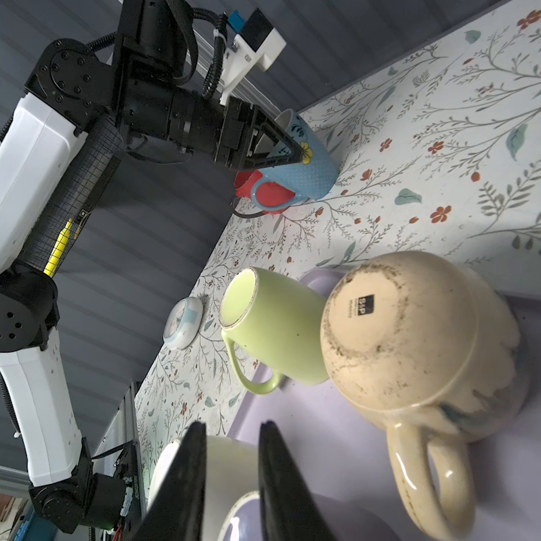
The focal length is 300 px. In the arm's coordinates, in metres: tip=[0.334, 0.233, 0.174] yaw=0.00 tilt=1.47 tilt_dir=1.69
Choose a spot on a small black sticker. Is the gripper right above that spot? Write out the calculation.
Small black sticker: pixel (367, 301)
Where the gripper would land: (416, 515)
Error right in the image: about 0.034 m (measured in the arm's xy plane; from this camera angle, the point appears left of the landing spot)
Error up in the image: about 0.078 m
Image right, in the arm's axes = (cos(yaw), sin(yaw)) = (cos(0.00), sin(0.00)) = (1.000, 0.000)
Image up, in the arm's axes = (-sin(yaw), cos(yaw)) = (0.000, 1.000)
Move = error right * image right + error up * image up = 0.034 * (1.000, 0.000) + 0.078 * (0.000, 1.000) = (0.034, 0.078) m
New position = tip + move = (0.334, 0.233) + (0.034, 0.078) = (0.368, 0.311) m
Length of the move = sqrt(0.034^2 + 0.078^2) = 0.085 m
Lined up (within 0.02 m)? 0.085 >= 0.02, so no
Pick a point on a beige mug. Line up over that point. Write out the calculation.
Beige mug: pixel (418, 327)
Where the gripper would land: (416, 515)
Error right in the image: about 0.049 m
Error up in the image: about 0.050 m
Image right, in the arm's axes = (cos(yaw), sin(yaw)) = (cos(0.00), sin(0.00)) = (1.000, 0.000)
Image up, in the arm's axes = (-sin(yaw), cos(yaw)) = (0.000, 1.000)
Move = error right * image right + error up * image up = 0.049 * (1.000, 0.000) + 0.050 * (0.000, 1.000) = (0.049, 0.050) m
New position = tip + move = (0.334, 0.233) + (0.049, 0.050) = (0.383, 0.283) m
Length of the move = sqrt(0.049^2 + 0.050^2) = 0.070 m
Lined up already (within 0.02 m)? 0.070 >= 0.02, so no
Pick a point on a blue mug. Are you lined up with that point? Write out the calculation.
Blue mug: pixel (307, 177)
Where the gripper would land: (416, 515)
Error right in the image: about 0.025 m (measured in the arm's xy plane; from this camera angle, the point appears left of the landing spot)
Error up in the image: about 0.343 m
Image right, in the arm's axes = (cos(yaw), sin(yaw)) = (cos(0.00), sin(0.00)) = (1.000, 0.000)
Image up, in the arm's axes = (-sin(yaw), cos(yaw)) = (0.000, 1.000)
Move = error right * image right + error up * image up = 0.025 * (1.000, 0.000) + 0.343 * (0.000, 1.000) = (0.025, 0.343) m
New position = tip + move = (0.334, 0.233) + (0.025, 0.343) = (0.359, 0.576) m
Length of the move = sqrt(0.025^2 + 0.343^2) = 0.344 m
Lined up (within 0.02 m)? 0.344 >= 0.02, so no
